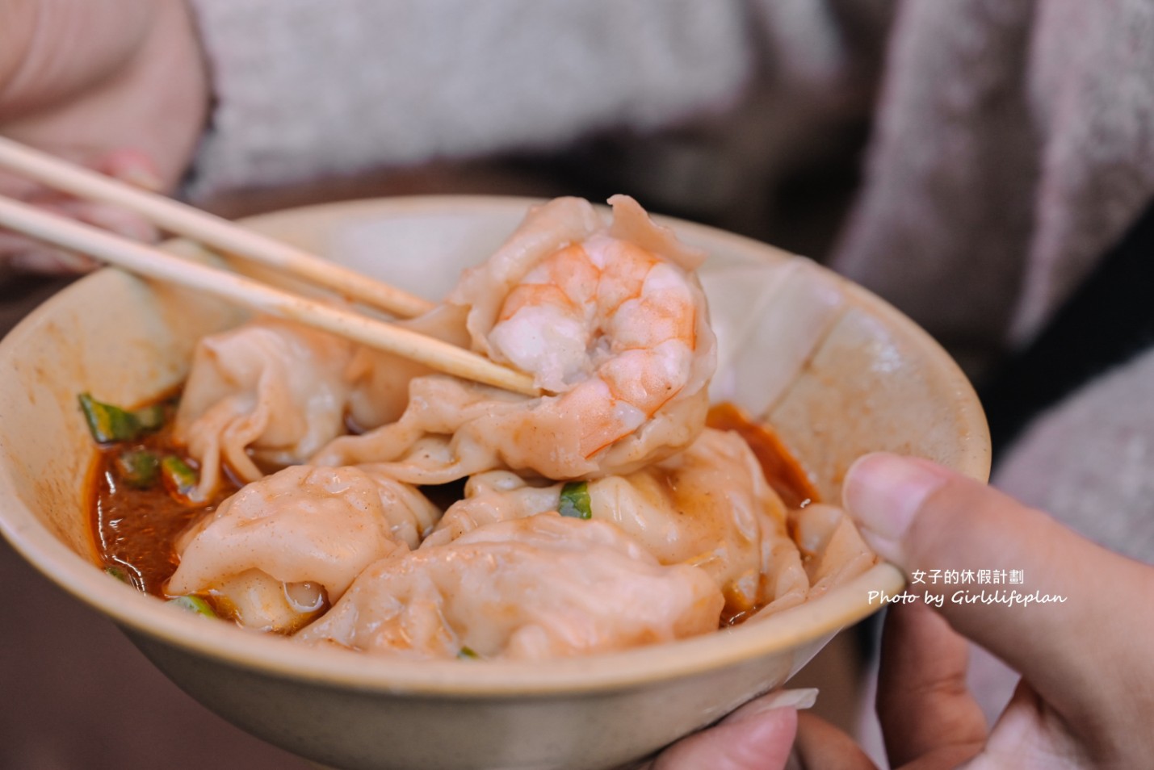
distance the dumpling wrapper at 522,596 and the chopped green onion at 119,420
8.9 cm
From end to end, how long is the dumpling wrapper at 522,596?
5.7 cm
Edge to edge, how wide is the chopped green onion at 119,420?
0.6 cm
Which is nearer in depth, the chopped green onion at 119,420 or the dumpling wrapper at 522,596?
The dumpling wrapper
